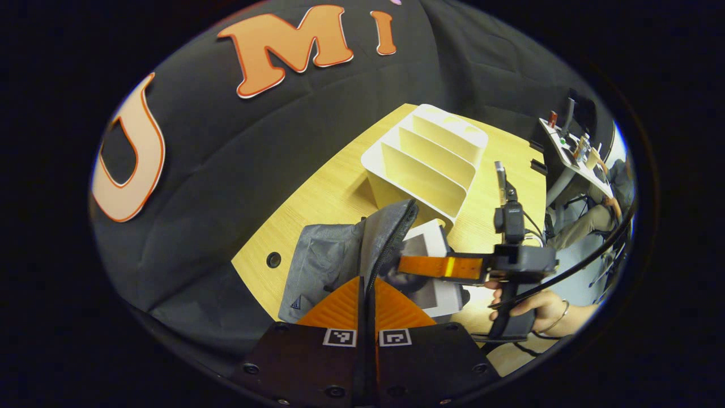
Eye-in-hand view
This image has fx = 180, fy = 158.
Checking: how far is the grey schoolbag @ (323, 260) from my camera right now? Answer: 16.0 inches.
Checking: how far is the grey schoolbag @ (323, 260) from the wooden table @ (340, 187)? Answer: 10.7 inches.
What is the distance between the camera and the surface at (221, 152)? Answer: 11.3 inches.
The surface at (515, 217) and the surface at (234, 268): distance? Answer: 27.9 inches.
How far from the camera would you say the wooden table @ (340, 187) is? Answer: 22.6 inches.
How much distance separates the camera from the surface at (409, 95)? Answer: 28.4 inches.
